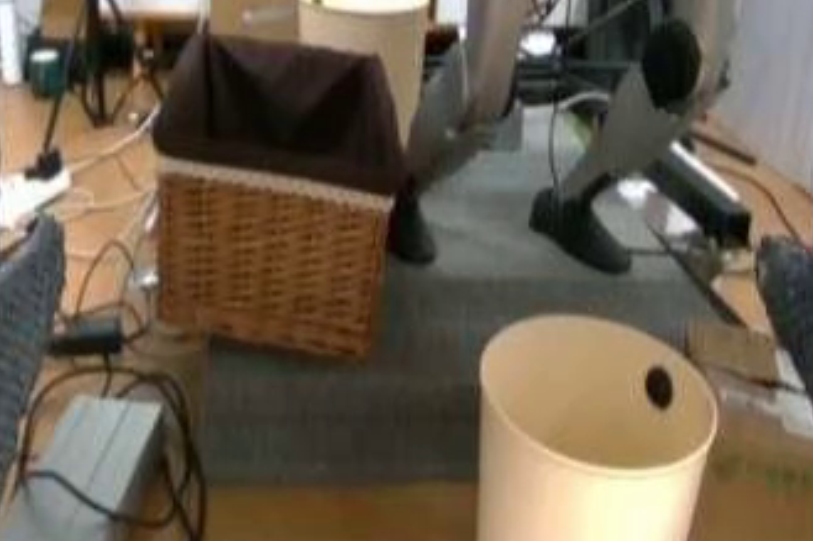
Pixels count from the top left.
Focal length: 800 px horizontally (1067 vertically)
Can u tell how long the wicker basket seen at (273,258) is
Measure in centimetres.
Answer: About 29.7 cm
